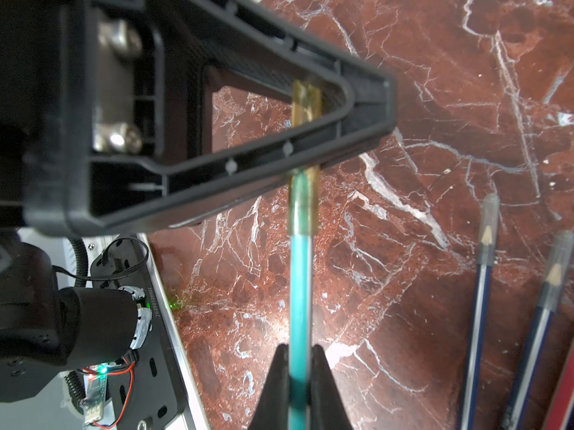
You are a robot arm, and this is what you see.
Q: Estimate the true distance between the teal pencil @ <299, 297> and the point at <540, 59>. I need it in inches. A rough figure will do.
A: 10 in
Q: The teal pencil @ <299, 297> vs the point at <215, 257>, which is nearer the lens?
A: The teal pencil @ <299, 297>
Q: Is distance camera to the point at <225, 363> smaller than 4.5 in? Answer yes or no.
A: No
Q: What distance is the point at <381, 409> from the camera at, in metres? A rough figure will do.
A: 0.15 m
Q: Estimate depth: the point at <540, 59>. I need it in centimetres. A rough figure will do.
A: 18 cm
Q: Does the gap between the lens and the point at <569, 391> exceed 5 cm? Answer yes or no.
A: Yes
